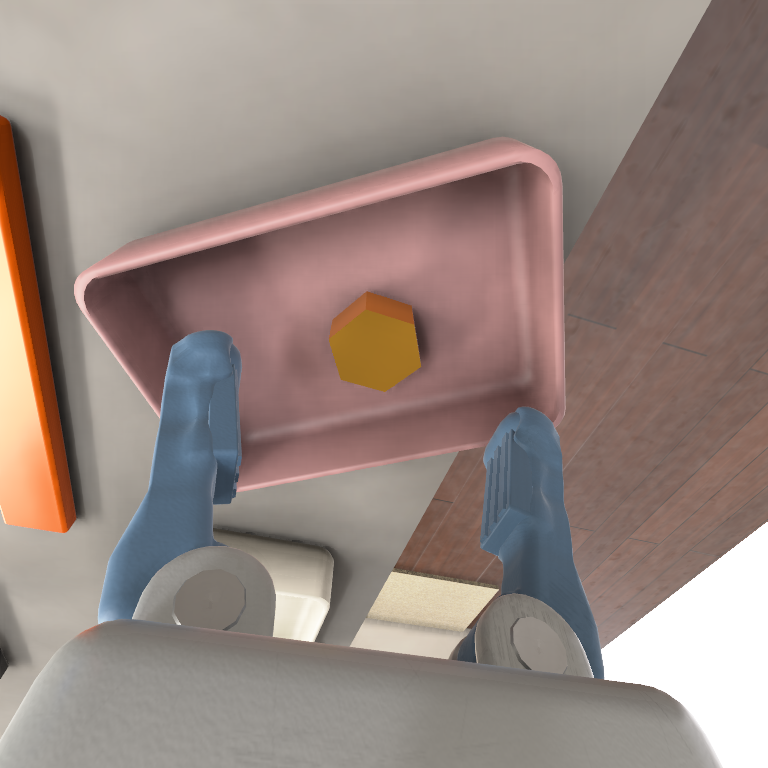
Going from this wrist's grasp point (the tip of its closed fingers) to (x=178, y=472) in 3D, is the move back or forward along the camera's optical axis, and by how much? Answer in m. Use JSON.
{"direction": "back", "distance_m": 0.047}

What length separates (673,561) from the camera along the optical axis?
157.0cm

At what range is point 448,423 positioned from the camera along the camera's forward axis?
0.159 meters

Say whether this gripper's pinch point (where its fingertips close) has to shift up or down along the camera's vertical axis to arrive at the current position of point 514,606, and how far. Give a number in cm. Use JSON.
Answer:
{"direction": "down", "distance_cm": 3.3}

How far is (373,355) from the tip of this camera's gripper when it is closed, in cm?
2.3

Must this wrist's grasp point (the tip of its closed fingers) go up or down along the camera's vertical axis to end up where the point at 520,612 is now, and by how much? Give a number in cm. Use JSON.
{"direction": "down", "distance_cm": 3.3}

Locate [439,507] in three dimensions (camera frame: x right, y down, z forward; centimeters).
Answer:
(17.9, 39.9, 138.4)

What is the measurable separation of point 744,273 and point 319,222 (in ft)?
3.796

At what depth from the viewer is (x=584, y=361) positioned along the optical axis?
1.065m

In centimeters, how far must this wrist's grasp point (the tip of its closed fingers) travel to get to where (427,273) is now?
4.8

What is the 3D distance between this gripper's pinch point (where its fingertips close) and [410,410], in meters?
0.049

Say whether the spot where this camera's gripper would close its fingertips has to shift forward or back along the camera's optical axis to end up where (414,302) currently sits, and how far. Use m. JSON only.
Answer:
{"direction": "forward", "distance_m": 0.023}

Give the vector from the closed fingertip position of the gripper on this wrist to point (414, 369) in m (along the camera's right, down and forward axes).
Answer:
(0.013, -0.010, 0.021)

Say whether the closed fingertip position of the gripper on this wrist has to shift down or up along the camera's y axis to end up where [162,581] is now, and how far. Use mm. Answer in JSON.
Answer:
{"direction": "down", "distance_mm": 22}

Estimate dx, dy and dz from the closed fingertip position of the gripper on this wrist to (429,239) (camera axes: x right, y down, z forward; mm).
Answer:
(17, -50, 11)

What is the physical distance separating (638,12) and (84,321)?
0.620 feet

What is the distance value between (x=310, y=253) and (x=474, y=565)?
164.3cm

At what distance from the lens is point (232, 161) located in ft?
0.406

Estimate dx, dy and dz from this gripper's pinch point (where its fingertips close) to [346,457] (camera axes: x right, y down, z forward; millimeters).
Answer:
(-11, 22, 35)

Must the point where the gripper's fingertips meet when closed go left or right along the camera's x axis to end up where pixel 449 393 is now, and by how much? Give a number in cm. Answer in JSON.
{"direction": "right", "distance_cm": 2.9}
